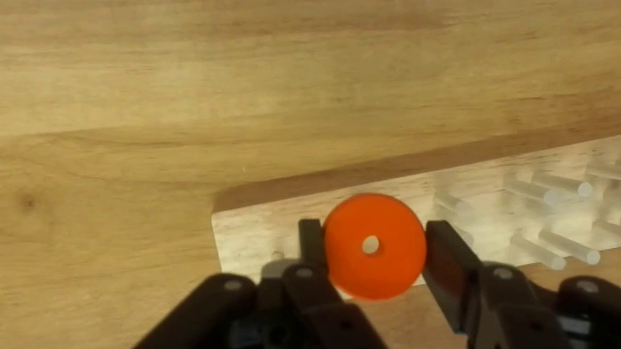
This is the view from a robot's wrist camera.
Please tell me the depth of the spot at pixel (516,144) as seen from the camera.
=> I'd say 23.8 centimeters.
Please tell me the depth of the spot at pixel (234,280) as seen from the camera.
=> I'd say 11.7 centimeters.
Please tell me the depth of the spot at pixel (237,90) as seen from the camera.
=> I'd say 22.4 centimeters.
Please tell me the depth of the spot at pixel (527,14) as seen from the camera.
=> I'd say 23.2 centimeters.
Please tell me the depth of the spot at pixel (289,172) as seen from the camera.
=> I'd say 23.1 centimeters.
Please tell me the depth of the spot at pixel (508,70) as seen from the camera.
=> I'd say 23.4 centimeters.
